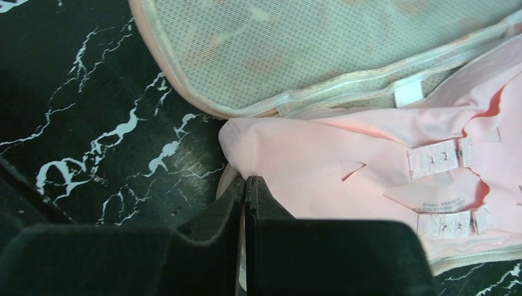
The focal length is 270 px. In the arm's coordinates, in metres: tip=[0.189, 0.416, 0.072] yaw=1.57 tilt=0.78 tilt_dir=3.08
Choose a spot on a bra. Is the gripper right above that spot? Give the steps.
Bra: pixel (415, 164)
Spot straight below the gripper: (244, 166)
Gap right in the picture ≈ 0.111 m
Gap up in the picture ≈ 0.005 m
Picture right, in the arm's axes = (cos(yaw), sin(yaw)) = (cos(1.57), sin(1.57)) = (0.001, 1.000)
Picture up, in the arm's axes = (-sin(yaw), cos(yaw)) = (-1.000, 0.001)
Move = gap right × picture right + gap up × picture up = 0.111 × (0.001, 1.000) + 0.005 × (-1.000, 0.001) = (-0.005, 0.111) m
Goal = tip + move = (0.189, 0.416) + (-0.005, 0.111) = (0.184, 0.527) m
Length of the move = √((-0.005)² + 0.111²) = 0.111 m
Lined up (within 0.02 m)? 0.111 ≥ 0.02, so no
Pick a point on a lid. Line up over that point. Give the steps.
Lid: pixel (260, 58)
Spot straight below the gripper: (244, 166)
Gap right in the picture ≈ 0.011 m
Gap up in the picture ≈ 0.079 m
Picture right, in the arm's axes = (cos(yaw), sin(yaw)) = (cos(1.57), sin(1.57)) = (0.001, 1.000)
Picture up, in the arm's axes = (-sin(yaw), cos(yaw)) = (-1.000, 0.001)
Move = gap right × picture right + gap up × picture up = 0.011 × (0.001, 1.000) + 0.079 × (-1.000, 0.001) = (-0.079, 0.011) m
Goal = tip + move = (0.189, 0.416) + (-0.079, 0.011) = (0.110, 0.427) m
Length of the move = √((-0.079)² + 0.011²) = 0.080 m
Already lined up (within 0.02 m)? 0.080 ≥ 0.02, so no
